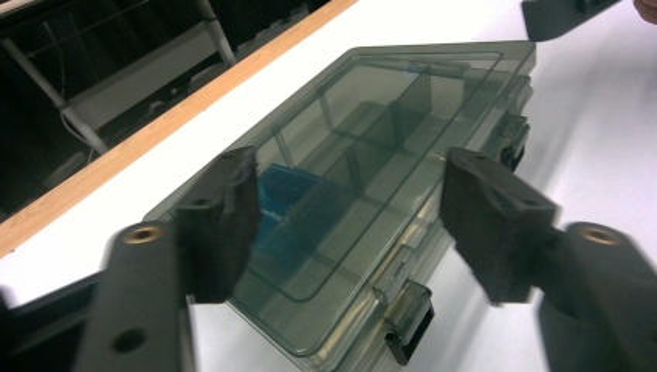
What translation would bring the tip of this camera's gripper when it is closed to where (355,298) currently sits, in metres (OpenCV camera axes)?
(0.004, 0.040, -0.001)

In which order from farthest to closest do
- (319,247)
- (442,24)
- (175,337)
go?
(442,24) → (319,247) → (175,337)

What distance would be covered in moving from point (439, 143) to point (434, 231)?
109 millimetres

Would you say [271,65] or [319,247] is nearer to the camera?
[319,247]

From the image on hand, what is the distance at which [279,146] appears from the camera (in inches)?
9.27

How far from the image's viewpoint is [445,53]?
0.21 meters

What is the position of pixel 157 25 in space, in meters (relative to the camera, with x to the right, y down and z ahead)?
(-0.910, -0.854, 1.774)

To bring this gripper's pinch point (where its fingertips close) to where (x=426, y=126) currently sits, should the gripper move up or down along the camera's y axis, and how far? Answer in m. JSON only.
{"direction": "up", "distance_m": 0.040}

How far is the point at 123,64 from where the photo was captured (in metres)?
1.74

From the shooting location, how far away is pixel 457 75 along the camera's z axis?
8.68 inches

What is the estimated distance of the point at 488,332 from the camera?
0.476 ft

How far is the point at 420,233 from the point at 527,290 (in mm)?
49

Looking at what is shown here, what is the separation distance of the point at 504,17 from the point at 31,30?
170.1cm

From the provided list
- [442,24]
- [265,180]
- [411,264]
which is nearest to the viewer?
[411,264]

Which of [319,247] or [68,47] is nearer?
[319,247]

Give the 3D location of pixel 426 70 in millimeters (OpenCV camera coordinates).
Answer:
(68, -80, 232)

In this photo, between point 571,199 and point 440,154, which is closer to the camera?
point 571,199

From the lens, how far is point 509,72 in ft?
0.57

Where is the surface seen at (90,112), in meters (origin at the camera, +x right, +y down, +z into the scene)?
(-1.000, -0.311, 1.402)

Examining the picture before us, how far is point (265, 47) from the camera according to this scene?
0.50 meters

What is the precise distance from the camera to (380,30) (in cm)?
39.9

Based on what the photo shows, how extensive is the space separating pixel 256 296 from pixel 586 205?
0.590 ft

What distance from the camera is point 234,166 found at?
9.8 centimetres

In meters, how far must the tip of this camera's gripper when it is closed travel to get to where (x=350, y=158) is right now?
0.09

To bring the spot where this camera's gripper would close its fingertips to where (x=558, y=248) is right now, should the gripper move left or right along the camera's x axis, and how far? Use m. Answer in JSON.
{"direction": "right", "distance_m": 0.044}

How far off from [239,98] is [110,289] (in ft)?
1.06
